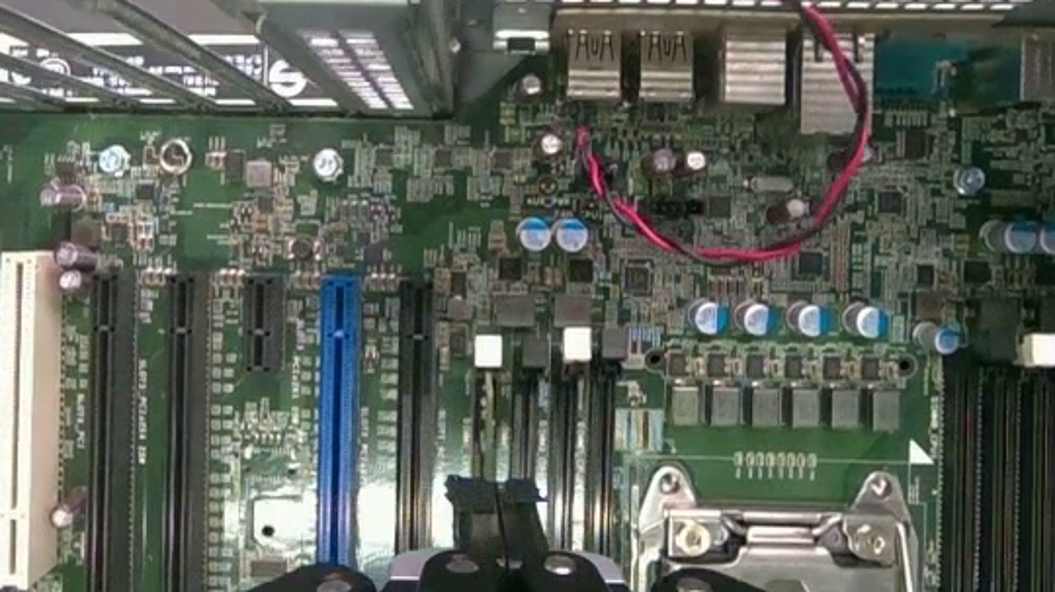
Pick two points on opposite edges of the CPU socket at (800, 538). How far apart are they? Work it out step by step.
Real span ≈ 7.3 cm
Opposite edges: (644, 502), (918, 566)
Span in pixels = √((918 - 644)² + (566 - 502)²) = 281 px
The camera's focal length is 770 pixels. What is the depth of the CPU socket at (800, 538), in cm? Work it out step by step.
Depth = focal length · real span / span in pixels = 770 · 7.3 / 281 = 20.0 cm
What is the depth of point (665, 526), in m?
0.201
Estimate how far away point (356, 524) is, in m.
0.205
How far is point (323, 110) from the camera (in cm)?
20.4
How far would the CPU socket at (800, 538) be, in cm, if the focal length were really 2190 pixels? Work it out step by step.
Depth = focal length · real span / span in pixels = 2190 · 7.3 / 281 = 56.9 cm
